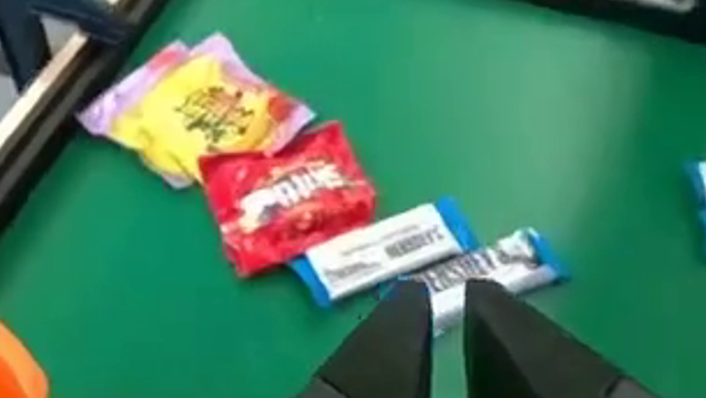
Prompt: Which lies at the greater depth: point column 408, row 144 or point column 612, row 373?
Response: point column 408, row 144

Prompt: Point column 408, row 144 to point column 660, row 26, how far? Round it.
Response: approx. 8 inches

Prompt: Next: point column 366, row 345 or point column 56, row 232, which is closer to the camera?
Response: point column 366, row 345

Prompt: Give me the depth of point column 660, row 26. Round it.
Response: approx. 19 inches

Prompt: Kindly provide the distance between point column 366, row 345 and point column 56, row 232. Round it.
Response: approx. 13 inches

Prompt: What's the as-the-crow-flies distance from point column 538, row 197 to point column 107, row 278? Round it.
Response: approx. 9 inches

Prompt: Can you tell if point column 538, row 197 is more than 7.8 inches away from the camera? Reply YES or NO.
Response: YES

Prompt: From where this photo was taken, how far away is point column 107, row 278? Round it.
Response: approx. 14 inches

